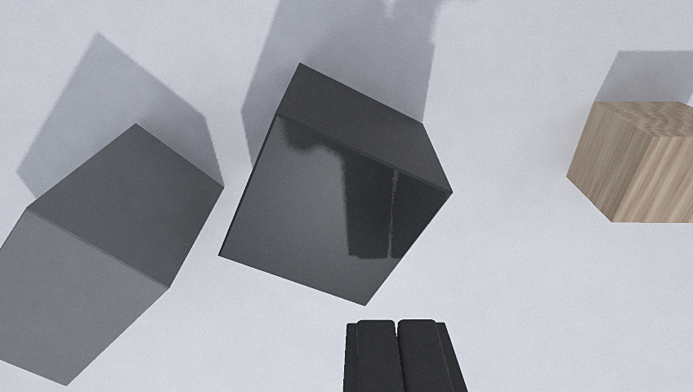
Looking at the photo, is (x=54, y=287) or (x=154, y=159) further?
(x=154, y=159)

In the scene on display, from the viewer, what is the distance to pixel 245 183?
15.2 cm

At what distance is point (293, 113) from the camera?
0.089 m

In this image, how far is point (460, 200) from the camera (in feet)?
0.512

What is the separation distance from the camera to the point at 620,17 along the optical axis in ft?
0.386

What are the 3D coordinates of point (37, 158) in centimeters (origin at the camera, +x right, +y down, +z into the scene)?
(-12.3, -1.5, 14.7)

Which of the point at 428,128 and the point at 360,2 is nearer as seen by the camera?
the point at 360,2

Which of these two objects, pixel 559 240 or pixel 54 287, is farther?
pixel 559 240

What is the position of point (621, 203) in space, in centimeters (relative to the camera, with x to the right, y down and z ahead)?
(8.9, 0.3, 11.9)

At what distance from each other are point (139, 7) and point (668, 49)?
0.570 ft

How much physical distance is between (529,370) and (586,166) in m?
0.146

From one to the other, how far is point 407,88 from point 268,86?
49mm

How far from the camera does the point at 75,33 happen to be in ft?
0.398

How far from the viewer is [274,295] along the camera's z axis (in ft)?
0.617

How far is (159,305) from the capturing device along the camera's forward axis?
0.193m

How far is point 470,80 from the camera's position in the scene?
129 millimetres

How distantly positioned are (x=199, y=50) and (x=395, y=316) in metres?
0.154
